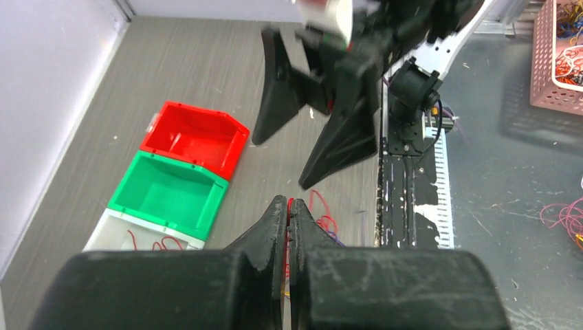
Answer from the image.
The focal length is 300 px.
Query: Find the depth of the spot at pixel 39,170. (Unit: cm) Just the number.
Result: 64.9
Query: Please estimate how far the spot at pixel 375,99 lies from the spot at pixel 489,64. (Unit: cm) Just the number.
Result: 62.2
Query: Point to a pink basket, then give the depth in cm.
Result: 560,56, 61.9 centimeters
